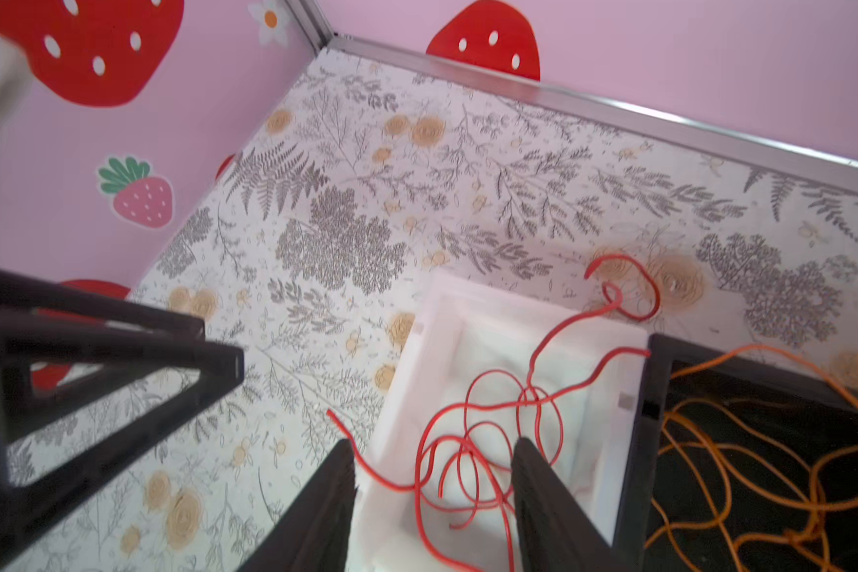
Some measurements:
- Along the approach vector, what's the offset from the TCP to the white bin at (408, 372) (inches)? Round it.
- Approximately 3 inches
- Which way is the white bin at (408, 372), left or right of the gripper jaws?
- Left
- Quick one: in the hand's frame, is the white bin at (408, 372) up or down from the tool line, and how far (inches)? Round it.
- Down: 2 inches
